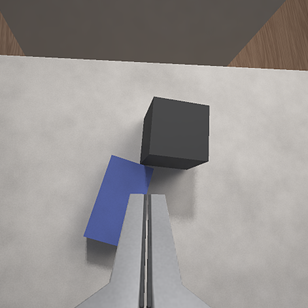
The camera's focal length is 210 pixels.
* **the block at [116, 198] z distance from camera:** 17.8 centimetres
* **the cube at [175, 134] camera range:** 17.5 centimetres
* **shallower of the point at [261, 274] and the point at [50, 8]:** the point at [261, 274]
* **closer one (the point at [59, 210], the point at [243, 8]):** the point at [59, 210]
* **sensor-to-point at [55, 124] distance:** 20.5 centimetres
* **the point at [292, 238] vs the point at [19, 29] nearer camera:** the point at [292, 238]
